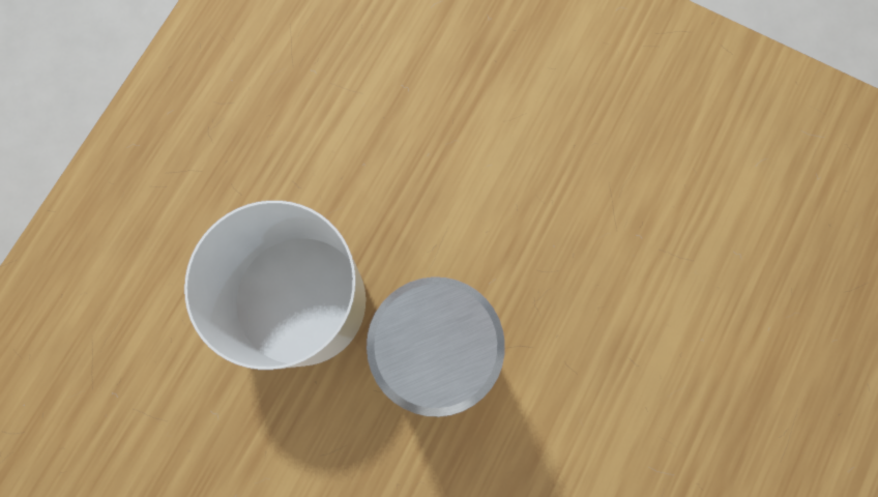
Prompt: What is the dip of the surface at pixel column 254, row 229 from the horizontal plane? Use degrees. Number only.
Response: 88

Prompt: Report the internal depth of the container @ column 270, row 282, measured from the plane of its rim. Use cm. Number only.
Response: 8

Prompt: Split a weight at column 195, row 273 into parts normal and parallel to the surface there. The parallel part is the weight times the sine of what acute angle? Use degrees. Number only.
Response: 88

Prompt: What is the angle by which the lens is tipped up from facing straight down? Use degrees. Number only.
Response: 11

